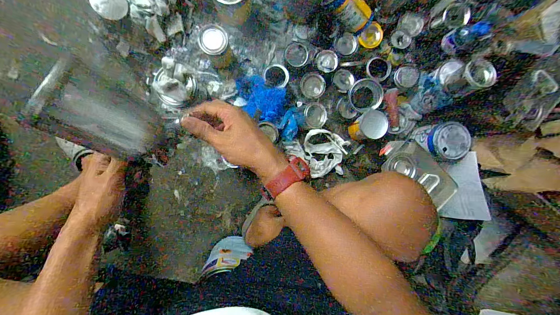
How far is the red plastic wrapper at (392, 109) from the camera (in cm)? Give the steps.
Edge pixels: (392, 88), (392, 130)
Real span ≈ 12.0 cm
Span in the image = 130 - 88 = 42 px
Focal length ≈ 240 px
Distance from the camera = focal length × real span / span in the image = 240 × 12.0 / 42 = 68.6 cm
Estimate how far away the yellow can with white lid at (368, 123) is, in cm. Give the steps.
Edge pixels: (348, 127), (388, 127)
Real span ≈ 11.7 cm
Span in the image = 388 - 348 = 40 px
Distance from the camera = focal length × real span / span in the image = 240 × 11.7 / 40 = 70.2 cm
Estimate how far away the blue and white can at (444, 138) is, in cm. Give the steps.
Edge pixels: (409, 138), (472, 138)
Real span ≈ 18.4 cm
Span in the image = 472 - 409 = 63 px
Distance from the camera = focal length × real span / span in the image = 240 × 18.4 / 63 = 70.1 cm
